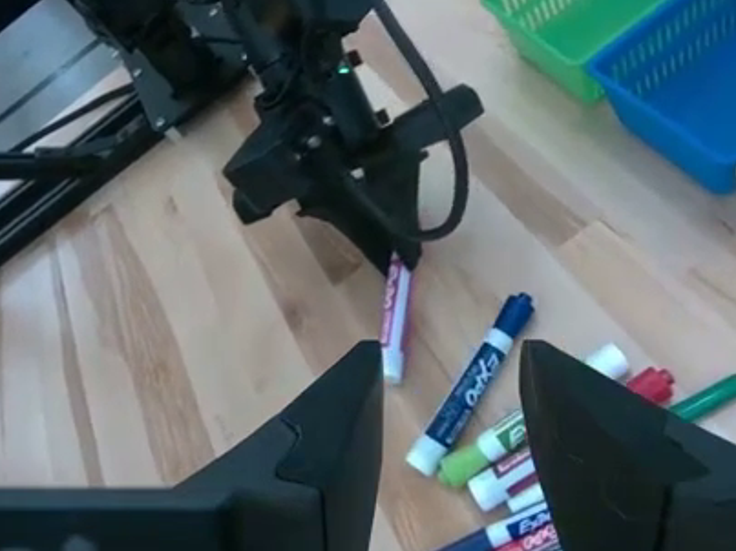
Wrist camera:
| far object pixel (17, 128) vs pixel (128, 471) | Pixel (17, 128). |
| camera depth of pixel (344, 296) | 0.430 metres. |
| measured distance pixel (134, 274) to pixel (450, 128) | 0.348 metres. |
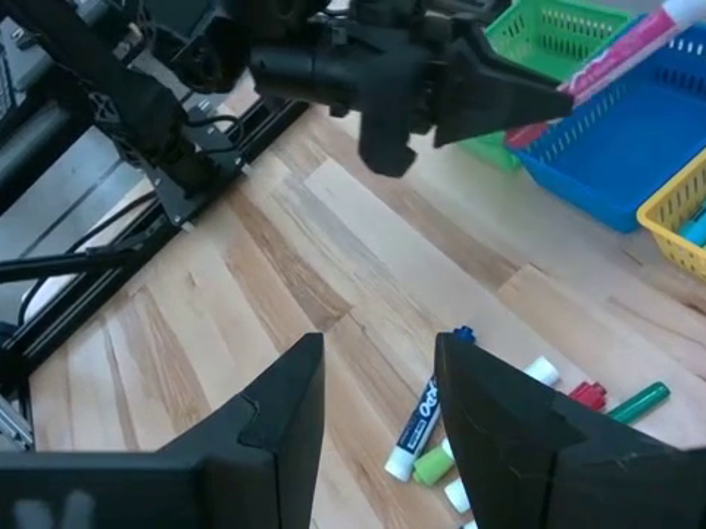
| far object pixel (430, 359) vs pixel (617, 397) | Pixel (430, 359). |
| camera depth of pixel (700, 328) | 0.309 metres. |
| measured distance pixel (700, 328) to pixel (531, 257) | 0.118 metres. |
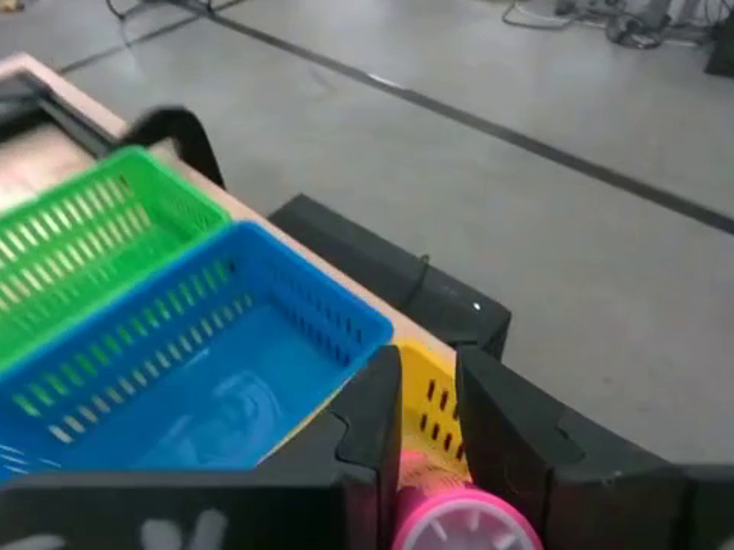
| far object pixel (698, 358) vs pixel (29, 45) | Pixel (29, 45). |
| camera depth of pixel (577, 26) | 2.442 metres. |
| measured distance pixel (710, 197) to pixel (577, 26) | 1.337 metres. |
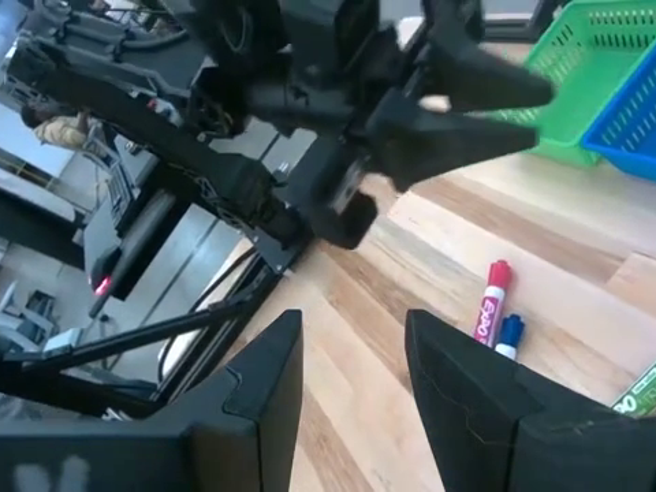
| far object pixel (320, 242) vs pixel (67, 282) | Pixel (67, 282). |
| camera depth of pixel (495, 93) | 0.243 metres. |
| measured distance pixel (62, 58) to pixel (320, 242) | 0.380 metres. |
